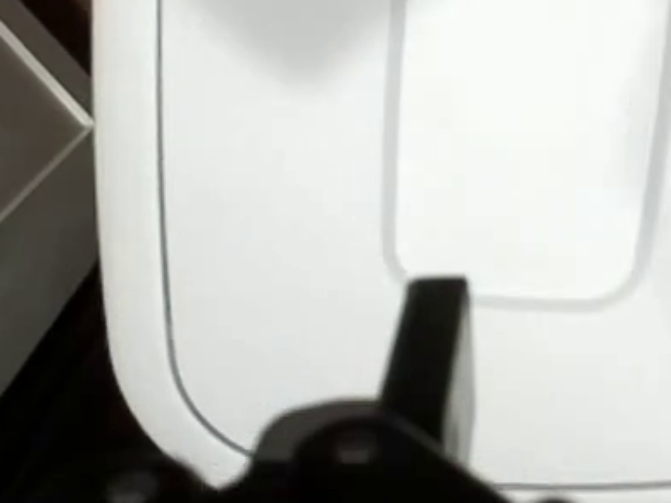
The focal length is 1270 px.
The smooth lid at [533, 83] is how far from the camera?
roughly 0.455 m
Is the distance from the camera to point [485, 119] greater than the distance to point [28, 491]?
no
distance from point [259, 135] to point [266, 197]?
roughly 0.024 m
